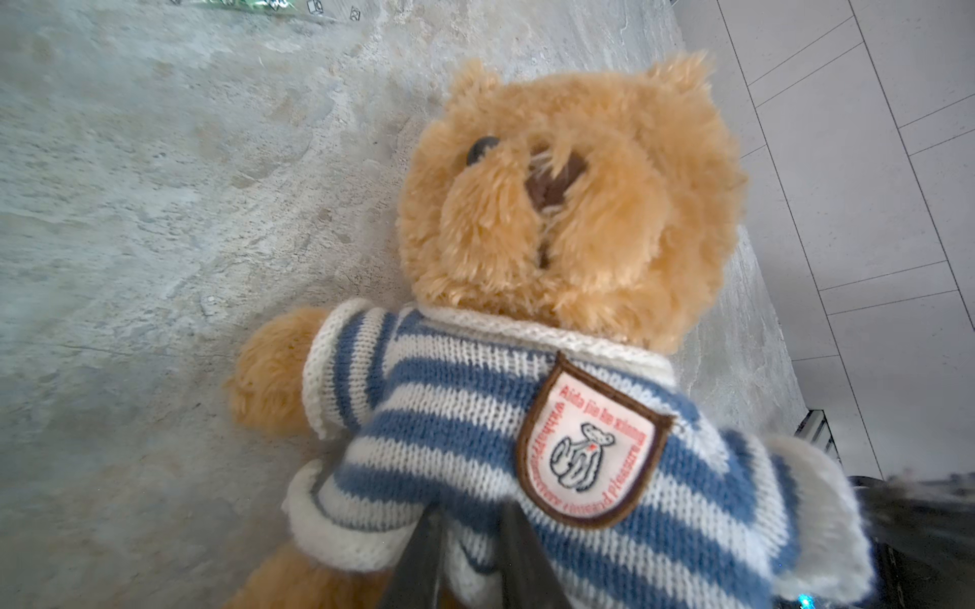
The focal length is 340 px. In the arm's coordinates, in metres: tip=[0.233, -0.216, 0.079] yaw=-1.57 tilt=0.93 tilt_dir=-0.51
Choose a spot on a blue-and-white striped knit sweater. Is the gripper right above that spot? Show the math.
Blue-and-white striped knit sweater: pixel (449, 400)
Where the gripper would land: (467, 521)
Offset right in the image ≈ -0.011 m
Offset up in the image ≈ 0.029 m
Image right, in the arm's axes = (cos(yaw), sin(yaw)) = (cos(-1.57), sin(-1.57)) = (0.001, -1.000)
Image up, in the arm's axes = (-sin(yaw), cos(yaw)) = (1.000, 0.001)
Move = offset right × image right + offset up × image up = -0.011 × (0.001, -1.000) + 0.029 × (1.000, 0.001) = (0.029, 0.011) m
Goal = tip + move = (0.233, -0.216) + (0.029, 0.011) = (0.262, -0.205) m
Length of the move = √(0.029² + 0.011²) = 0.031 m
Lined up (within 0.02 m)? 0.031 ≥ 0.02, so no
